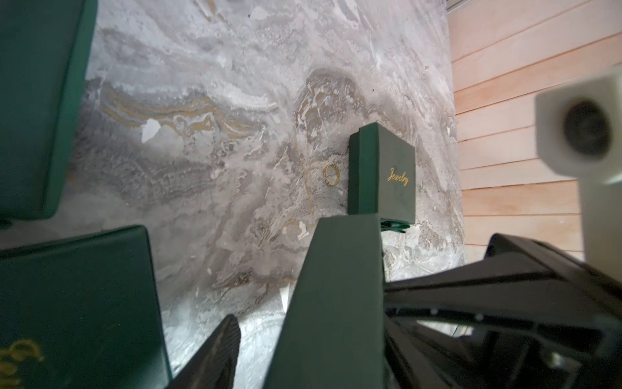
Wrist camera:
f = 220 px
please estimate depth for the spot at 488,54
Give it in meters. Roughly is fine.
0.50 meters or so.

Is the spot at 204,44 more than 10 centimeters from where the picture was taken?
Yes.

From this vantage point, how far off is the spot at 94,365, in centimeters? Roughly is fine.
It's 8 centimeters away.

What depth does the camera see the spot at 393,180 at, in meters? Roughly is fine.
0.21 meters or so.

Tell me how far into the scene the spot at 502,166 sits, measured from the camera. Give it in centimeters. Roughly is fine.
Estimated at 51 centimeters.

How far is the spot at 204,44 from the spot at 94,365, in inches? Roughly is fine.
Roughly 6 inches.

